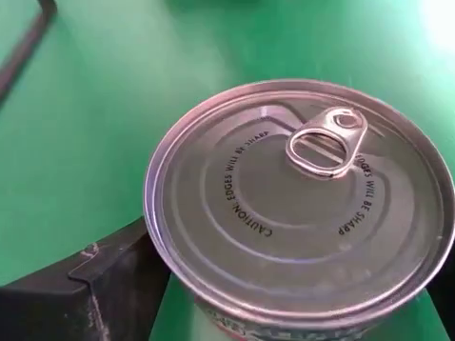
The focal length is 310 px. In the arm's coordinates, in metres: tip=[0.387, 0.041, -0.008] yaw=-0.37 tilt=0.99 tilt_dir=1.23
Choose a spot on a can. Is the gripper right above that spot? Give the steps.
Can: pixel (301, 196)
Spot straight below the gripper: (299, 222)
Offset right in the image ≈ -0.002 m
Offset up in the image ≈ -0.007 m (measured in the arm's xy plane; from this camera angle, the point appears above the landing spot)
Image right, in the arm's axes = (cos(yaw), sin(yaw)) = (cos(-0.37), sin(-0.37)) = (0.932, -0.362)
Image up, in the arm's axes = (-sin(yaw), cos(yaw)) = (0.362, 0.932)
Move = offset right × image right + offset up × image up = -0.002 × (0.932, -0.362) + (-0.007) × (0.362, 0.932) = (-0.004, -0.006) m
Goal = tip + move = (0.387, 0.041) + (-0.004, -0.006) = (0.383, 0.035) m
Distance to move = √((-0.004)² + (-0.006)²) = 0.007 m
Lined up (within 0.02 m)? 0.007 < 0.02, so yes
